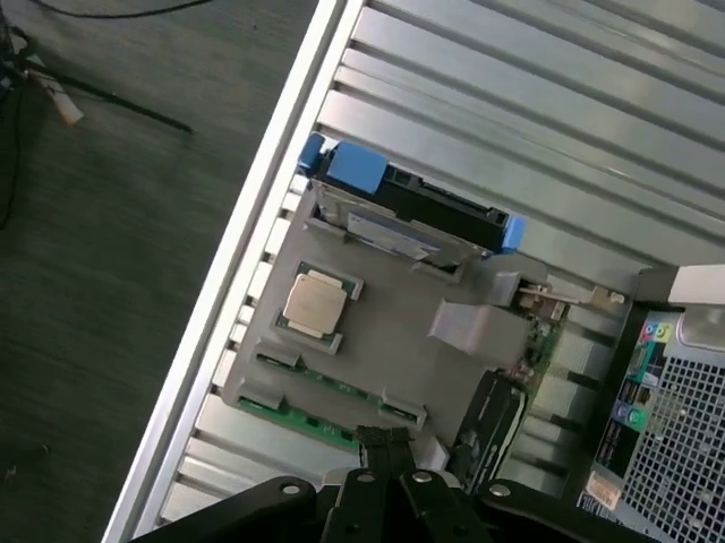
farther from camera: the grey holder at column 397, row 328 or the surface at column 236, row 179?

The surface at column 236, row 179

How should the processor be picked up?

Hold it gently by its edges and avoid touching the contacts on its underside.

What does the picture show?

A gripper is above a grey holder with computer parts, including a processor and green circuit boards, on a ribbed metal surface beside a computer case.

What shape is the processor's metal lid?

Roughly square

